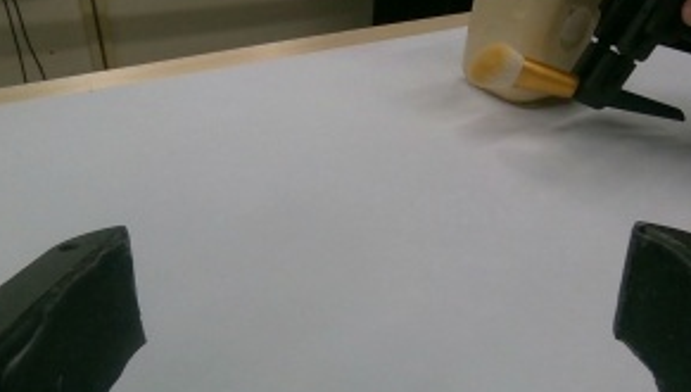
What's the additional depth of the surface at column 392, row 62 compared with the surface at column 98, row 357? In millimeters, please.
427

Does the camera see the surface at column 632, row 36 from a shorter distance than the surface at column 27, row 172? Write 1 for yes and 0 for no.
0

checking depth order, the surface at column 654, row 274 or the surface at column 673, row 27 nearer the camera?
surface at column 654, row 274

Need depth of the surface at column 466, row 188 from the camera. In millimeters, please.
323

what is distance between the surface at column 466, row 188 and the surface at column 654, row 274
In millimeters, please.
238

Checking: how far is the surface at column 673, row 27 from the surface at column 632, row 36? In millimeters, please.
22

